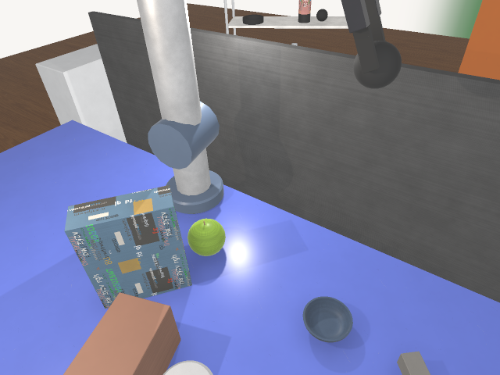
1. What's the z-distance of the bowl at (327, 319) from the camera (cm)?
60.0 centimetres.
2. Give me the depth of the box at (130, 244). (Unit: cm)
56.2 centimetres.
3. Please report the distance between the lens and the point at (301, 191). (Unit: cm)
102.0 centimetres.
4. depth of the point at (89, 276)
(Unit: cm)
57.7 centimetres.
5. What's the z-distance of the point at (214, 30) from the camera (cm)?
457.5 centimetres.
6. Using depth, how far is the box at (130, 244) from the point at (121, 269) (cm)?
5.8 centimetres.
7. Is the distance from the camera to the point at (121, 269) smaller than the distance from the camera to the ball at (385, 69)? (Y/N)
N.
